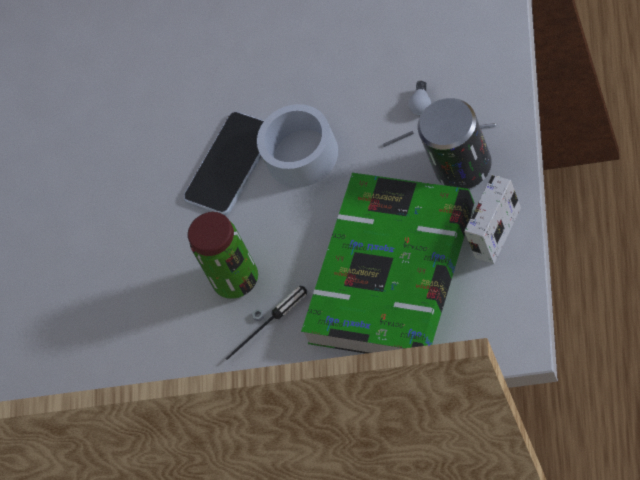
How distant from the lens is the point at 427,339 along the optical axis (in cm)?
365.1

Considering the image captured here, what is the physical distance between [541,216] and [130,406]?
796 millimetres

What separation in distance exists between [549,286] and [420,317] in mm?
168

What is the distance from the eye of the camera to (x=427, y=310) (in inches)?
143.92

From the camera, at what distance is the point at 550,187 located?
15.492ft

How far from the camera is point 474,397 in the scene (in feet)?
10.22

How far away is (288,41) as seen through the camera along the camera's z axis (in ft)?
12.93

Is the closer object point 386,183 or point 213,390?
point 213,390

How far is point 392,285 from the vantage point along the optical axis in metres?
3.68

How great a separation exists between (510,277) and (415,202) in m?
0.15

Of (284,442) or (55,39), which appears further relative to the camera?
(55,39)

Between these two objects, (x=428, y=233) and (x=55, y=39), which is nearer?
(x=428, y=233)

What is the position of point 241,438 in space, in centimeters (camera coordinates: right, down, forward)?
(-8.3, 21.1, 318.6)

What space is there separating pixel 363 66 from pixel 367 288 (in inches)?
13.79

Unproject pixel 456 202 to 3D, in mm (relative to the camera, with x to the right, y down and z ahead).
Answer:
(169, -47, 3720)

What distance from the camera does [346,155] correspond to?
3.83 meters

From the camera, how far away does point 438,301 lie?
12.044ft
